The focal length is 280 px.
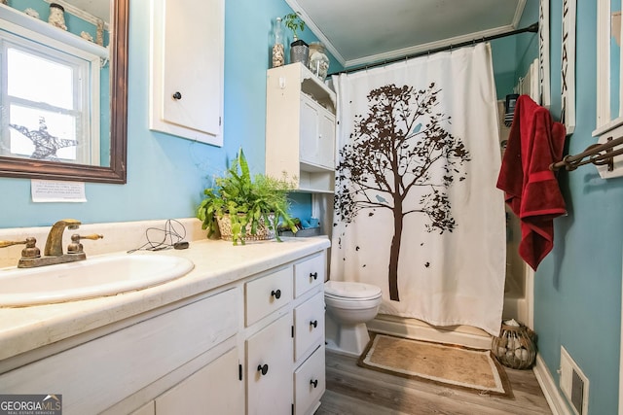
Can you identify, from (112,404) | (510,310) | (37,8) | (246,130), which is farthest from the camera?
(510,310)

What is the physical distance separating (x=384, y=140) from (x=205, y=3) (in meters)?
1.49

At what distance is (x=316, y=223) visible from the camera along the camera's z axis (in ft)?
7.77

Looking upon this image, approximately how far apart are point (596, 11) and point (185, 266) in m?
1.67

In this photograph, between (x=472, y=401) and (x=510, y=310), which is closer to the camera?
(x=472, y=401)

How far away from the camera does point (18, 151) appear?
807 mm

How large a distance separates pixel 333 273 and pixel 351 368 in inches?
30.5

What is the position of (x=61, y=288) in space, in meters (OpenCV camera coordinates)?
(-0.67, 0.22, 0.74)

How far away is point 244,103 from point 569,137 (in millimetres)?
1662

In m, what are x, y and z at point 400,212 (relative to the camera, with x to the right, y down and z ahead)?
(0.70, 0.04, 2.19)

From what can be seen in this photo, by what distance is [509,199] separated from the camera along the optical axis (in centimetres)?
158

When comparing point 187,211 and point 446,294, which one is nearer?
point 187,211

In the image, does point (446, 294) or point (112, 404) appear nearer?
point (112, 404)

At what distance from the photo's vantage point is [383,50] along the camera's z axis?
9.07ft

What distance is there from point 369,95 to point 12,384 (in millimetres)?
2413

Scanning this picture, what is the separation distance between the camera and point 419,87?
2141 mm

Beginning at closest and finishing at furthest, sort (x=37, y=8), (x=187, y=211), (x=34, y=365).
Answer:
(x=34, y=365) < (x=37, y=8) < (x=187, y=211)

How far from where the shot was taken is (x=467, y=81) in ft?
6.59

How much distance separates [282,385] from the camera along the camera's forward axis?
103cm

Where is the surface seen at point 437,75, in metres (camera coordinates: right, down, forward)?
(0.95, -1.00, 2.09)

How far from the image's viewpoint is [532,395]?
1499 millimetres

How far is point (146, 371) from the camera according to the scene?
0.56 m

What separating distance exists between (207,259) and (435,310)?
1.82 meters
